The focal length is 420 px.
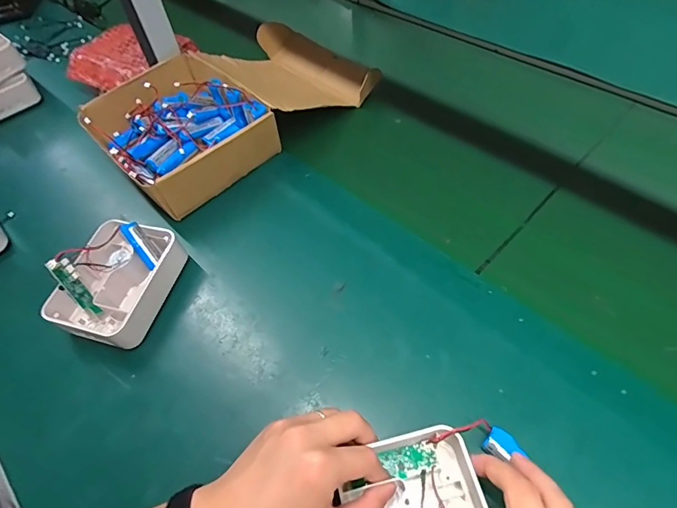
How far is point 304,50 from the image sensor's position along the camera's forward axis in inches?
28.45

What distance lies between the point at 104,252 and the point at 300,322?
0.747ft

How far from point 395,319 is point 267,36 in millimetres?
553

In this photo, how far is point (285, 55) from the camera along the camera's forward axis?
0.72 metres

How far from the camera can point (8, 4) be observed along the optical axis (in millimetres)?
870

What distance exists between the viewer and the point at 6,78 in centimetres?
66.2

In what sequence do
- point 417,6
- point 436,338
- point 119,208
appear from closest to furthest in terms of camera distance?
point 436,338, point 119,208, point 417,6

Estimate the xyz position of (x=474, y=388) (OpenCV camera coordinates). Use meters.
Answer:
(0.121, 0.119, 0.372)

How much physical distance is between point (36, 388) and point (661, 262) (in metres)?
0.67

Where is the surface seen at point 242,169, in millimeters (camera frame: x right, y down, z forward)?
(-124, -109, 540)

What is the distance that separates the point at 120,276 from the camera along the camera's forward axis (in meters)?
0.45

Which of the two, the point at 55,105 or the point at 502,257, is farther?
the point at 55,105

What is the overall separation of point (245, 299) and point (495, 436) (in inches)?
10.76

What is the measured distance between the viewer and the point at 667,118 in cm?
56.2

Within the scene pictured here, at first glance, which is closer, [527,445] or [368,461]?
[368,461]

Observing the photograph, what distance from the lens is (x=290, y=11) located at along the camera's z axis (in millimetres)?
1050

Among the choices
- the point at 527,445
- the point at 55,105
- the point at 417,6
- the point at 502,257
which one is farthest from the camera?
the point at 417,6

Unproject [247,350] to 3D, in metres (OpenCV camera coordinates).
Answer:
(-0.091, 0.097, 0.419)

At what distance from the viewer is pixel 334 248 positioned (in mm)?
479

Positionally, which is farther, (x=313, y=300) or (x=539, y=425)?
(x=313, y=300)

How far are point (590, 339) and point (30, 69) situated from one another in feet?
3.18

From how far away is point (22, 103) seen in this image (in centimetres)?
68.8

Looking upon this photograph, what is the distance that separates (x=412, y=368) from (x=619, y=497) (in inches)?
7.02
